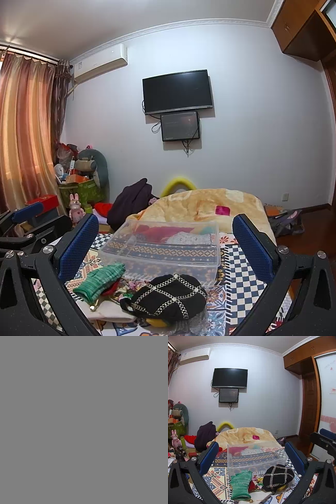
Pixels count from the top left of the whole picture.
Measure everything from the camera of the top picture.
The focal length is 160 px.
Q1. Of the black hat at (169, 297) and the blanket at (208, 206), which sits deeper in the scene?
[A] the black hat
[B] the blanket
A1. B

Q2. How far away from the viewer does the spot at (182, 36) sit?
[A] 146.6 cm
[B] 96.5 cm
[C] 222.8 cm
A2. A

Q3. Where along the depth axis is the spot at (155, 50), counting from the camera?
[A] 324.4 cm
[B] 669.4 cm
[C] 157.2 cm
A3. C

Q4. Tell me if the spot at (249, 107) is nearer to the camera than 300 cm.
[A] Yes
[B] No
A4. A

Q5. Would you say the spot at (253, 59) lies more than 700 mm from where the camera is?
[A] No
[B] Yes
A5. B

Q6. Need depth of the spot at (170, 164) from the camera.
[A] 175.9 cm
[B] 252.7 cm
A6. A

